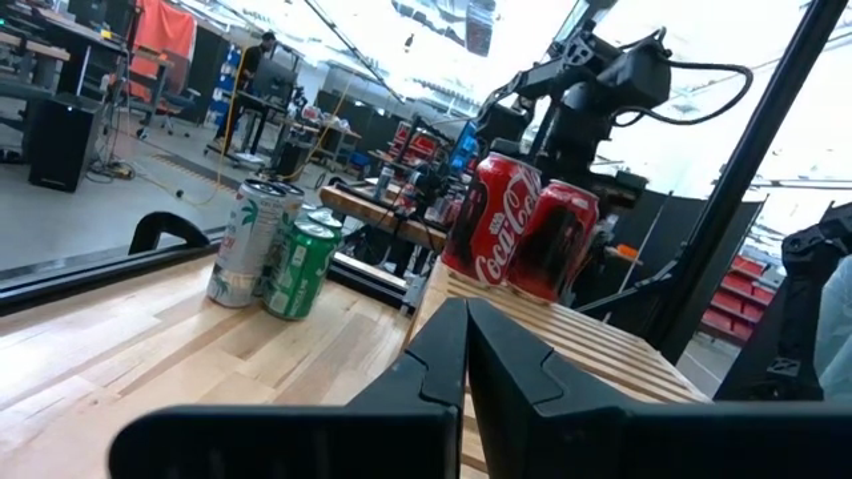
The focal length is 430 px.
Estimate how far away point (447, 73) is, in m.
5.310
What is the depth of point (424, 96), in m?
5.412
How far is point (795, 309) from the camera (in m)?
0.753
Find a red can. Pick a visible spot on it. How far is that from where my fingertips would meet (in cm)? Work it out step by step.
Where the fingertips would meet: pixel (468, 318), depth ≈ 11.0 cm
Red can: pixel (503, 190), depth ≈ 42.0 cm
Ahead = object depth − fingertip depth = 42.0 − 11.0 = 31.0 cm
Right of the fingertips ≈ 6.3 cm
Down from the fingertips ≈ -7.0 cm
Straight-line distance = √(ahead² + right² + down²) = √(31.0² + 6.3² + (-7.0)²) = 32.4 cm
